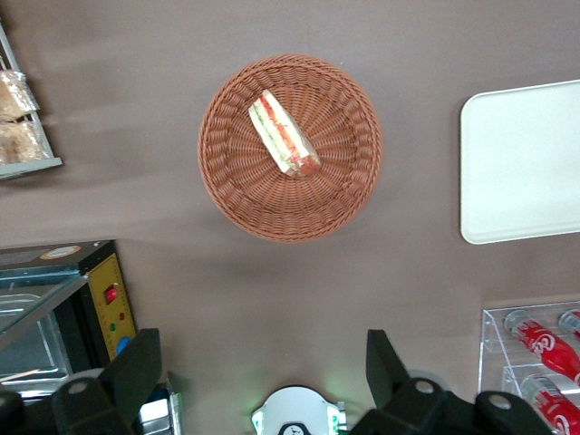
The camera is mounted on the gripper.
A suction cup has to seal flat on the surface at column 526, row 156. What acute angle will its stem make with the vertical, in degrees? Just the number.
0
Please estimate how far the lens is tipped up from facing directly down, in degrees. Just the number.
15
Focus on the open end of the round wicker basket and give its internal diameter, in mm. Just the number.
274
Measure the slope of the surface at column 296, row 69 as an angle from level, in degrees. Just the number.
63
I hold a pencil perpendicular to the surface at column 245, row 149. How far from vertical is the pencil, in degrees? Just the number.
1
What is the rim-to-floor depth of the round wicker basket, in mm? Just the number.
46
